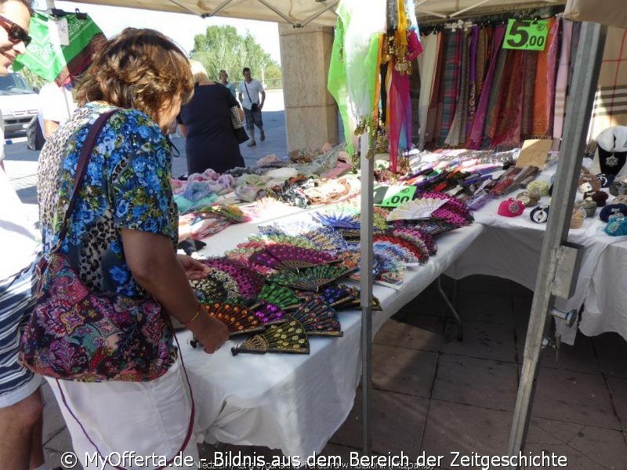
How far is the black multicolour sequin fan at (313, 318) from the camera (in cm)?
151.8
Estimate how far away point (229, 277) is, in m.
1.683
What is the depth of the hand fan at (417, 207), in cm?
248.8
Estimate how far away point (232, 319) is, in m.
1.477
